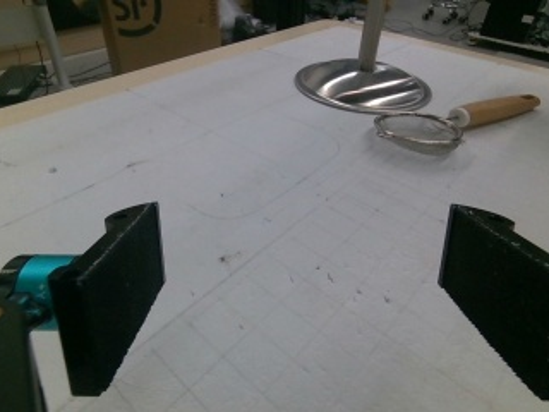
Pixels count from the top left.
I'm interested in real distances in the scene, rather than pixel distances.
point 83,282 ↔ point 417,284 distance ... 0.181 metres
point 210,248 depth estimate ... 0.214 metres
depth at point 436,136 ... 0.326 metres
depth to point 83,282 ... 0.060 metres
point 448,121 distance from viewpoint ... 0.332 metres
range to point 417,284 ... 0.202 metres
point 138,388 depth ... 0.151 metres
